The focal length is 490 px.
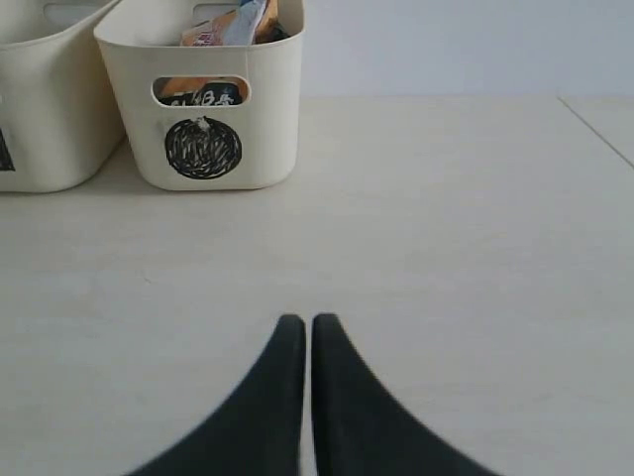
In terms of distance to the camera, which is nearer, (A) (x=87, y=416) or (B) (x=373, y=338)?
(A) (x=87, y=416)

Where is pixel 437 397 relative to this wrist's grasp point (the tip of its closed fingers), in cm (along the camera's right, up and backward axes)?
(7.4, -7.7, -17.8)

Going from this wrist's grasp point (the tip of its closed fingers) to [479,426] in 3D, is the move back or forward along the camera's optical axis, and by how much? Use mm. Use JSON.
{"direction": "forward", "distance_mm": 163}

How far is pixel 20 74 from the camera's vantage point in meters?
0.395

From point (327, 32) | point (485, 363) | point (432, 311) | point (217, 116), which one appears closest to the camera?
point (485, 363)

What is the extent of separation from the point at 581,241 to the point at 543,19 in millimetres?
332

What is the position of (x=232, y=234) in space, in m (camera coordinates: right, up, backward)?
(-0.072, -0.015, -0.423)

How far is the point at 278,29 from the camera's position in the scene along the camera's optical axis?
494 millimetres

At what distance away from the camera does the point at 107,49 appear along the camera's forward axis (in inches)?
15.31

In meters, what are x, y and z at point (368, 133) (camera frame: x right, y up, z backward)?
(0.062, 0.100, -0.582)

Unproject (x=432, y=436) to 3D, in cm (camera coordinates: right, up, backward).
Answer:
(1.6, -3.1, -6.9)

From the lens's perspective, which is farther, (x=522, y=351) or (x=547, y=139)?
(x=547, y=139)

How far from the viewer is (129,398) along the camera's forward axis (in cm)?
29.6

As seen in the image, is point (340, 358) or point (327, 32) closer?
point (340, 358)

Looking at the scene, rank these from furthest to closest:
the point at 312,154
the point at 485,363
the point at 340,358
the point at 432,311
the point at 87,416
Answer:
the point at 312,154
the point at 432,311
the point at 485,363
the point at 87,416
the point at 340,358

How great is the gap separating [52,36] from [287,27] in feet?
0.700

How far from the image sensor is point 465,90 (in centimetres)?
66.7

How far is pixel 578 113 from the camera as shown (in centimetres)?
63.2

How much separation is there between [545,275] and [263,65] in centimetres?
27.9

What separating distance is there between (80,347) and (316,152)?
31.3 centimetres

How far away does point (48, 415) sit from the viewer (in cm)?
28.7

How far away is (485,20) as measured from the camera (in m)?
0.611

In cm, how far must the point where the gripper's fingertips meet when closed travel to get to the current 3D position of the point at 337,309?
23.6

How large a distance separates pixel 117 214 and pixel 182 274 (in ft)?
0.359

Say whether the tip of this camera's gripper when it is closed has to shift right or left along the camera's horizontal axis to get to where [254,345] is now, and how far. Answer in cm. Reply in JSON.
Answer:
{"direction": "left", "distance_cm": 4.1}

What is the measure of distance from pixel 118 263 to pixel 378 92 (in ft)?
1.382

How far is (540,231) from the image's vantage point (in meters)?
0.430
